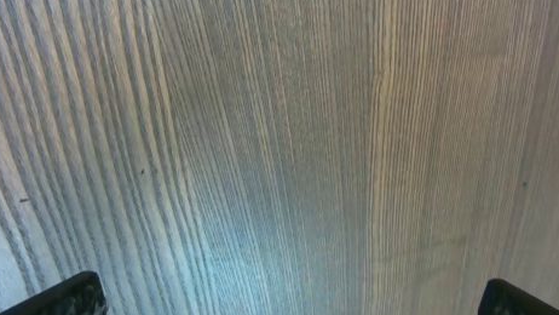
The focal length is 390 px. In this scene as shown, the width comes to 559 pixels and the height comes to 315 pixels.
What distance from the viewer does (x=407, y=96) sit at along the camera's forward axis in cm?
25.4

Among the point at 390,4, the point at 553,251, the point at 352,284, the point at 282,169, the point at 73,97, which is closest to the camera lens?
the point at 73,97

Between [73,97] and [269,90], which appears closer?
[73,97]

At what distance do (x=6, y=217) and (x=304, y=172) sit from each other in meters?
0.172

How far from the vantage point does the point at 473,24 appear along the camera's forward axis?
242mm

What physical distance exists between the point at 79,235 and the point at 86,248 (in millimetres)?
11

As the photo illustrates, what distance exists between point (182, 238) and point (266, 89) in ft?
0.367

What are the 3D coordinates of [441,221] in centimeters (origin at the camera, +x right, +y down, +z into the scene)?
(13.5, 5.3, 32.1)

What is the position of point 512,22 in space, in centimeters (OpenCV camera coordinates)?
(15.3, -8.9, 24.9)

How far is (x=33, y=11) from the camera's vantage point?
0.179 metres

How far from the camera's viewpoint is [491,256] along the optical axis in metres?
0.365

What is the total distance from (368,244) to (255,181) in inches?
4.55

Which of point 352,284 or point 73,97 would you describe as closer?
point 73,97

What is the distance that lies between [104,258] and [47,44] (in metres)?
0.132

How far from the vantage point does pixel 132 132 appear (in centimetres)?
21.7

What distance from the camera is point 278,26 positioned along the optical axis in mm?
211

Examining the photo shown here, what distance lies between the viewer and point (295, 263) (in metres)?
0.297

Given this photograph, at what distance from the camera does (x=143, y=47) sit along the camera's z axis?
0.198 m

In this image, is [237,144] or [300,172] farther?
[300,172]

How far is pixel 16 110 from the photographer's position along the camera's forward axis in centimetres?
19.6

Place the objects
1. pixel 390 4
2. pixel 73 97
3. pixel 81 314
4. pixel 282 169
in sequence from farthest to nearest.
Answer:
pixel 282 169
pixel 390 4
pixel 73 97
pixel 81 314

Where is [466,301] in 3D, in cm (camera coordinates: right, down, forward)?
(19.1, 14.6, 39.0)

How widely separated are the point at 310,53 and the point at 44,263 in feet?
0.659
